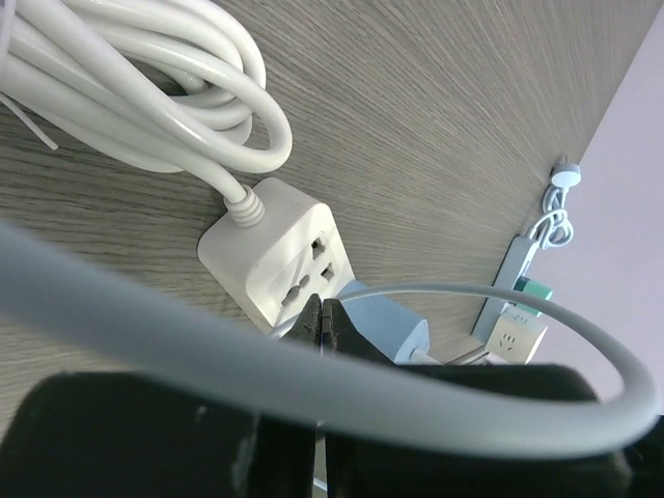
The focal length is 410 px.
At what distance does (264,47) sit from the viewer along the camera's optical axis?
0.147 meters

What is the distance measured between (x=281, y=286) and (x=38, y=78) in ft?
0.334

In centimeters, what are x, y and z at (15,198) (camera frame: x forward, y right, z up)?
(10.9, -8.6, 1.4)

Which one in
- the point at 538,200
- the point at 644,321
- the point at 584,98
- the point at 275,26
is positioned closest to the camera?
the point at 275,26

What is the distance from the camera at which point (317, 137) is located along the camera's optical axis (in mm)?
188

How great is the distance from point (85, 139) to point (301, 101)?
3.48 inches

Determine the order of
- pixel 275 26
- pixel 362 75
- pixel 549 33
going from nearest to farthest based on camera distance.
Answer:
pixel 275 26 → pixel 362 75 → pixel 549 33

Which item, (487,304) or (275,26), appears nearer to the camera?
(275,26)

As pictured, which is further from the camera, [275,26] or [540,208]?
[540,208]

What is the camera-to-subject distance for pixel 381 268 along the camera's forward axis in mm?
297

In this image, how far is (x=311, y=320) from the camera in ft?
0.375

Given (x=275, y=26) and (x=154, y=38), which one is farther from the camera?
(x=275, y=26)

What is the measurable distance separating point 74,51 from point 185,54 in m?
0.029

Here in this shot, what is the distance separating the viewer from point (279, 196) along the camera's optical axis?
0.542 feet

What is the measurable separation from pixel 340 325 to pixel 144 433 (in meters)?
0.081

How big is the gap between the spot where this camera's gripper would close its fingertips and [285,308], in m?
0.029

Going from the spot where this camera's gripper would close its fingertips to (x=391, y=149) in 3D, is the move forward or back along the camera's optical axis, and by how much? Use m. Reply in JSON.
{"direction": "forward", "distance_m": 0.089}

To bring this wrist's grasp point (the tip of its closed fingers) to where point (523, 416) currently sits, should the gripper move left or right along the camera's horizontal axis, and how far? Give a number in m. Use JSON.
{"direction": "right", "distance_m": 0.018}

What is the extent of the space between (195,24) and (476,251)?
1.341 ft

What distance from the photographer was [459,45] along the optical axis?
0.245 metres

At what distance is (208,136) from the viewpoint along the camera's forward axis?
4.13 inches

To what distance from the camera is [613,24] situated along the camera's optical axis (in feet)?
1.605

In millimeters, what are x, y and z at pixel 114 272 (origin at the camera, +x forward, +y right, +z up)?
(140, -76, -7)

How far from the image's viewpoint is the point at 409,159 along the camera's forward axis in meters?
0.259

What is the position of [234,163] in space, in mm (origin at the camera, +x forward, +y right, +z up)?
(114, -27, 25)

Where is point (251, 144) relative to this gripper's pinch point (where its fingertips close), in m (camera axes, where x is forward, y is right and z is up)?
(0.012, -0.029, 0.060)

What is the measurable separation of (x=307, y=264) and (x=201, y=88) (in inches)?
3.04
